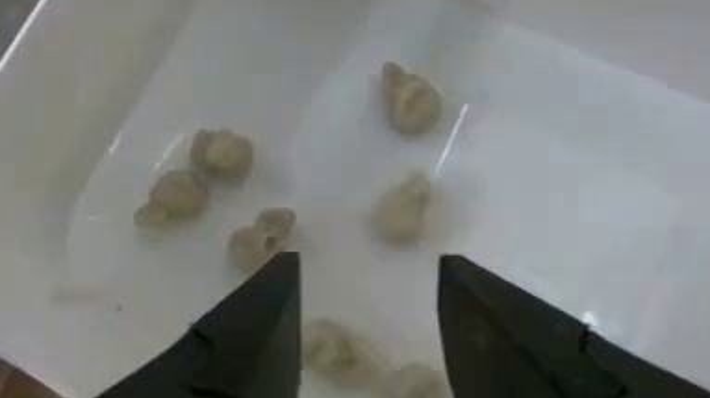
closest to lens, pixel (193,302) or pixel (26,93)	Pixel (26,93).
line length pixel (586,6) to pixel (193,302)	0.123 metres.
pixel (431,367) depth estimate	0.149 metres.
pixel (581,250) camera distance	0.154 metres.
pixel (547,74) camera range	0.162 metres.
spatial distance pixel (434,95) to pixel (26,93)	0.101 metres.
